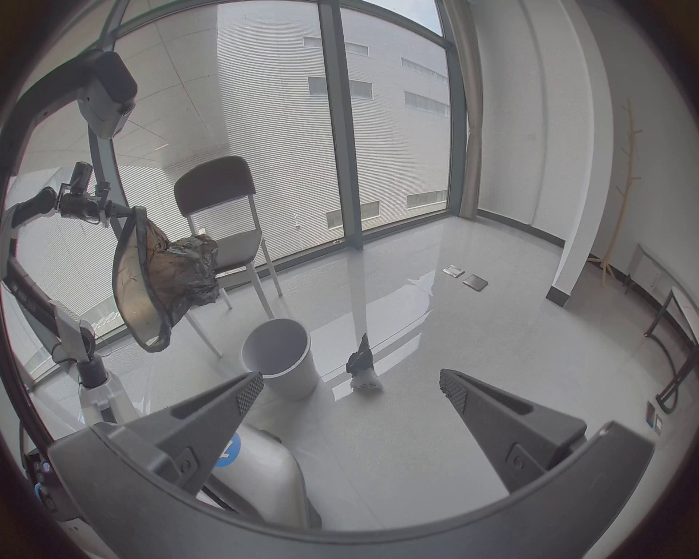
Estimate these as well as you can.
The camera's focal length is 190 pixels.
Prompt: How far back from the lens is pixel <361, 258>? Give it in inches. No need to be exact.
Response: Its depth is about 55 inches.

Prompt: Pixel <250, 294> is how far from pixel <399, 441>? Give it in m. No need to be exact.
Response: Approximately 1.11 meters.

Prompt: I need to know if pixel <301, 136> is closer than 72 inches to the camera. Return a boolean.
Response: True

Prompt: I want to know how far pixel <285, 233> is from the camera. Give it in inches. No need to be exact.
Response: 52 inches, roughly.

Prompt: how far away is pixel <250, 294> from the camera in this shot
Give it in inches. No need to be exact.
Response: 44 inches.

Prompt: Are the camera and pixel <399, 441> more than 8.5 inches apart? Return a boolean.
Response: True

